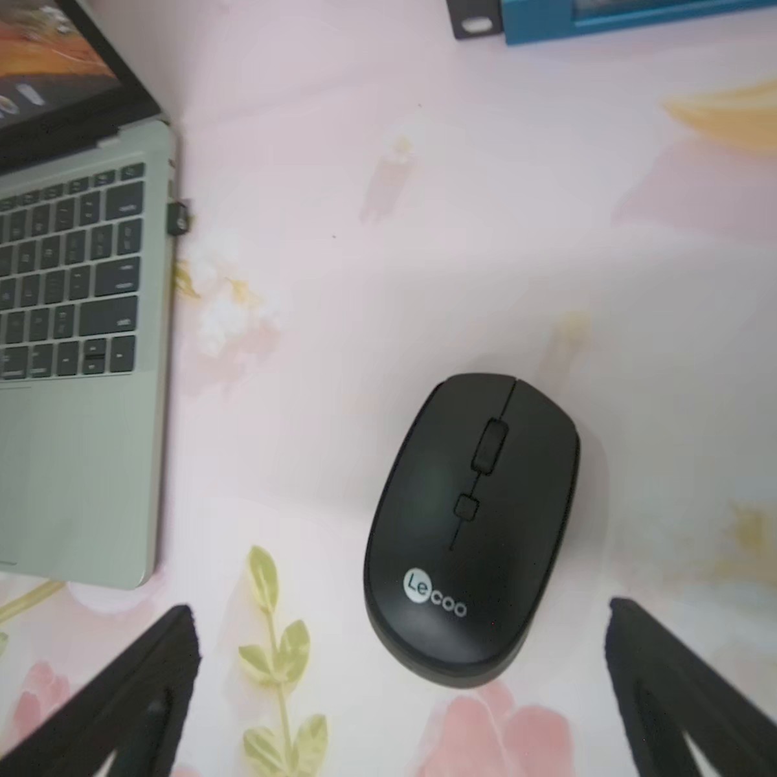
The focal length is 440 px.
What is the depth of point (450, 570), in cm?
13.1
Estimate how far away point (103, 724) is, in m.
0.066
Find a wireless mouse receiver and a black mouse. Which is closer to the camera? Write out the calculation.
Wireless mouse receiver: at (179, 217), depth: about 21.3 cm
Black mouse: at (469, 531), depth: about 13.3 cm
Compare the depths: 13.3 < 21.3
Closer: black mouse
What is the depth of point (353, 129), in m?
0.195
